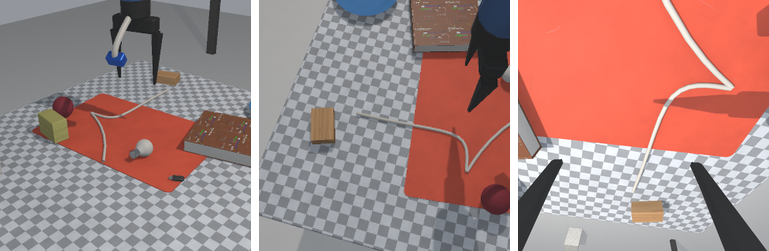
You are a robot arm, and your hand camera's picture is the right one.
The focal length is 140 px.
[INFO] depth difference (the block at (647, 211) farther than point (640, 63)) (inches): 6
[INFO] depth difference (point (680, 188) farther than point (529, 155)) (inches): 5
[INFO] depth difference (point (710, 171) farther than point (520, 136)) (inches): 4
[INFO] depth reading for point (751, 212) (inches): 88
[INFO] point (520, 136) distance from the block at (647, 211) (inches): 11
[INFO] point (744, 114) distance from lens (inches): 9
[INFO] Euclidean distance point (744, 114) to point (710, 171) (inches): 5
